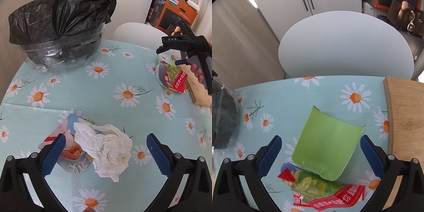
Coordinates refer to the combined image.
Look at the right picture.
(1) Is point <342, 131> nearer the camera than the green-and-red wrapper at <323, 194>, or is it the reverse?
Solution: The green-and-red wrapper at <323, 194>
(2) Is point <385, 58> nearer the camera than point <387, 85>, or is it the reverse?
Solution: Point <387, 85>
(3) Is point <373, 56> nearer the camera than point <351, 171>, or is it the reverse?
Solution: Point <351, 171>
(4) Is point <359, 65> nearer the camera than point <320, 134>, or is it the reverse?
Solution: Point <320, 134>
